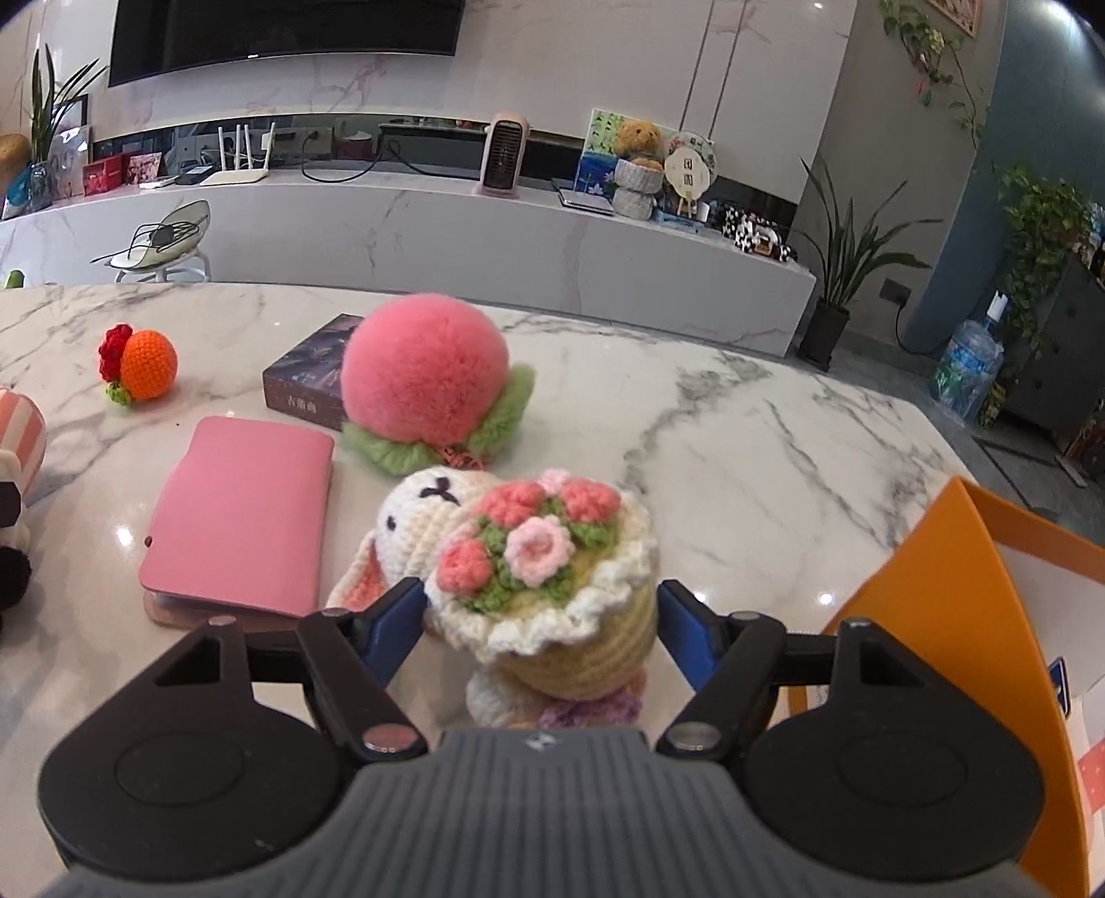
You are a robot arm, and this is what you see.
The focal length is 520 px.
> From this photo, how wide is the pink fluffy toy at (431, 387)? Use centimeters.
9 centimeters
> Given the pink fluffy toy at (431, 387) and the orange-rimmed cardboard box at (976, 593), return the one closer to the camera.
The orange-rimmed cardboard box
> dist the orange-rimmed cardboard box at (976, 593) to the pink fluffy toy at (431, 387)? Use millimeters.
207 millimeters
